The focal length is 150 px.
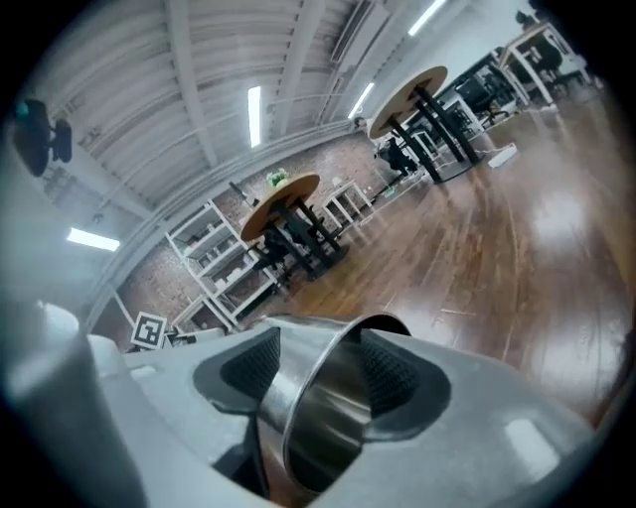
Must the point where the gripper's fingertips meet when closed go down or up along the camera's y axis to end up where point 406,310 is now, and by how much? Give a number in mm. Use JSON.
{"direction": "down", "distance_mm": 99}

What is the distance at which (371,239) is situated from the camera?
46.08 inches

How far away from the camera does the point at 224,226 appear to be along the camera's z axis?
2.24m

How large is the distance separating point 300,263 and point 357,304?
1.13 metres

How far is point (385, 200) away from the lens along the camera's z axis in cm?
246.7

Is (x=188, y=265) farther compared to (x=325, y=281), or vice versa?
(x=188, y=265)

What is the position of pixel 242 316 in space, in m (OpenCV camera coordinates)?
(-1.400, 1.107, 2.451)

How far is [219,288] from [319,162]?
3911mm

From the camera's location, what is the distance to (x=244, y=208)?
2.95m

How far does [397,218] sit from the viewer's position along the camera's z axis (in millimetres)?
1135

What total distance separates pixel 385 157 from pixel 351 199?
1.84m

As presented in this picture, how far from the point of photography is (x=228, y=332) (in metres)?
2.02

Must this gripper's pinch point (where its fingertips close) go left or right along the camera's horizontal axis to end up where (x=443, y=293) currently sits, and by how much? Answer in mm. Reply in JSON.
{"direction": "right", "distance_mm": 324}

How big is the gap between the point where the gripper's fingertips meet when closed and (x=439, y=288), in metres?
0.41

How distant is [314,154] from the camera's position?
379.1cm

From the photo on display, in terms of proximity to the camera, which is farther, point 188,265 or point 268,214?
point 188,265

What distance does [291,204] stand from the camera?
1534 millimetres

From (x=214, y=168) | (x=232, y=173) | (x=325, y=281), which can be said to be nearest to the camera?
(x=325, y=281)

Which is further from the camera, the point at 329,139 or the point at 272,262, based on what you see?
the point at 329,139

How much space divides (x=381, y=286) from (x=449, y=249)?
0.923 feet

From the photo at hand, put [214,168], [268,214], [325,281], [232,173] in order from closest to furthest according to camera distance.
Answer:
[325,281]
[268,214]
[214,168]
[232,173]

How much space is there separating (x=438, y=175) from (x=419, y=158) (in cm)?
23.7

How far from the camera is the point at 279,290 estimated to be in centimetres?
214.9

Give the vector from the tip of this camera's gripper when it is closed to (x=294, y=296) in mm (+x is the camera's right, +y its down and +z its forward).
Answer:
(-223, 320, 1224)

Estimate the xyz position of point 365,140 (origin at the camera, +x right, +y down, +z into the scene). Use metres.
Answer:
(1.691, -4.308, 4.682)

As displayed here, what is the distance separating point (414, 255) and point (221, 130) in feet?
11.57

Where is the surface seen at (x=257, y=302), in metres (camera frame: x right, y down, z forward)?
(-1.173, 0.887, 2.654)
